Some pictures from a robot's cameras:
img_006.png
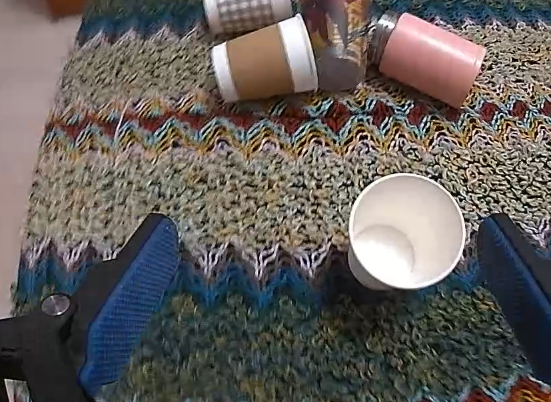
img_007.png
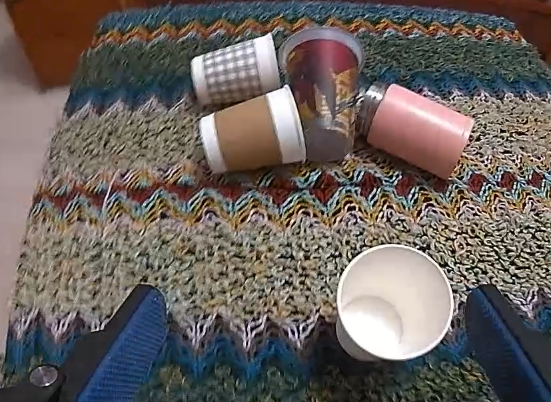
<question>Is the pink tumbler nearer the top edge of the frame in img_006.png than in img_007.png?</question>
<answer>Yes</answer>
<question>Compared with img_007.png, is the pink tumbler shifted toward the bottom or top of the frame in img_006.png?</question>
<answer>Top</answer>
